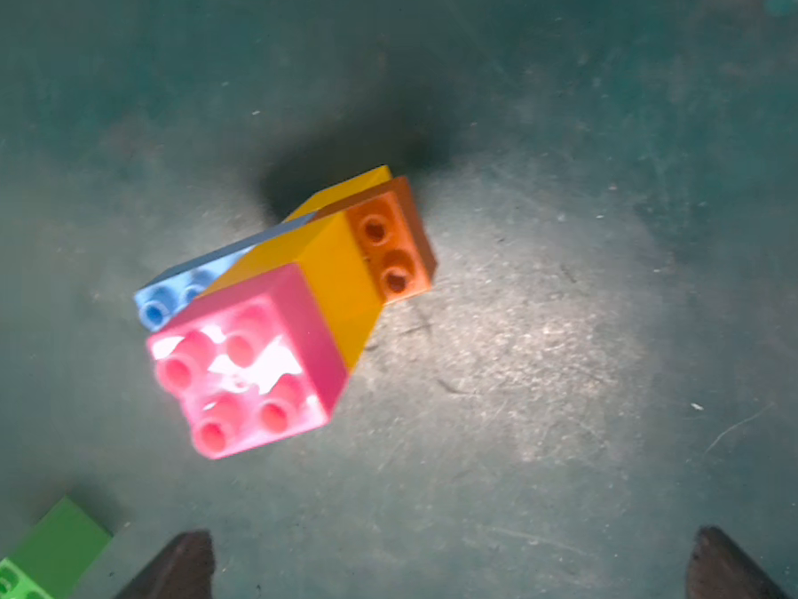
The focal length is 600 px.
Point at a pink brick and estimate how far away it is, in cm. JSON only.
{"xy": [251, 370], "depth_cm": 13.3}
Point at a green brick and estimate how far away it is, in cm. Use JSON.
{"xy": [32, 581], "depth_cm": 27.2}
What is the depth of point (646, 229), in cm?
23.1
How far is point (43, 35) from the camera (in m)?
0.240
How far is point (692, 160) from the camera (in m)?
0.222
